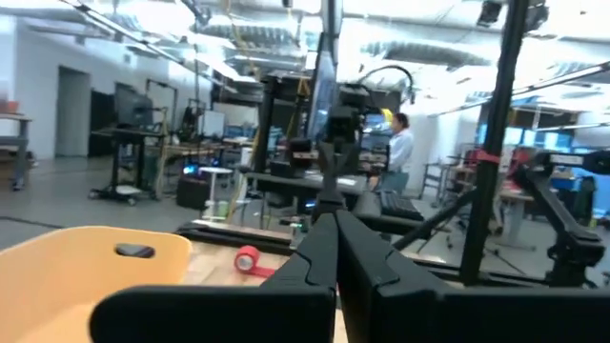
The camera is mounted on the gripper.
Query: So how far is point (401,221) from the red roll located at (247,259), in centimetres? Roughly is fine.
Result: 66 centimetres
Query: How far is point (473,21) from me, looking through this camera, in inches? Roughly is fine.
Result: 173 inches
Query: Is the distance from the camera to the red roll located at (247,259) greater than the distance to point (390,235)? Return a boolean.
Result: false
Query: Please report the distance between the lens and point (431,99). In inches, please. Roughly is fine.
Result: 205 inches
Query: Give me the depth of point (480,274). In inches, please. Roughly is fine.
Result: 30 inches
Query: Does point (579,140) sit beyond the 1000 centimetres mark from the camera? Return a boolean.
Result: false
